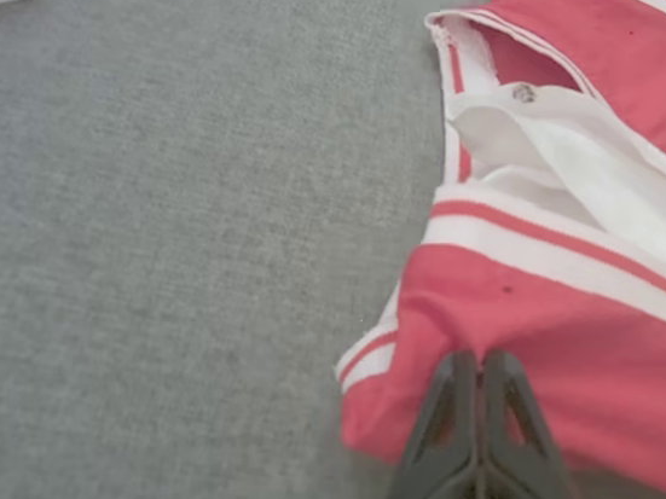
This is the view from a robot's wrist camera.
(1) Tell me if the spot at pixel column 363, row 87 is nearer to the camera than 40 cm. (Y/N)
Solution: Y.
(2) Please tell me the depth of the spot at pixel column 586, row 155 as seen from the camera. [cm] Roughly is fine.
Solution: Approximately 16 cm.
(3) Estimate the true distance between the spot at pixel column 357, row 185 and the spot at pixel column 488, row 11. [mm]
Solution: I'd say 101 mm.
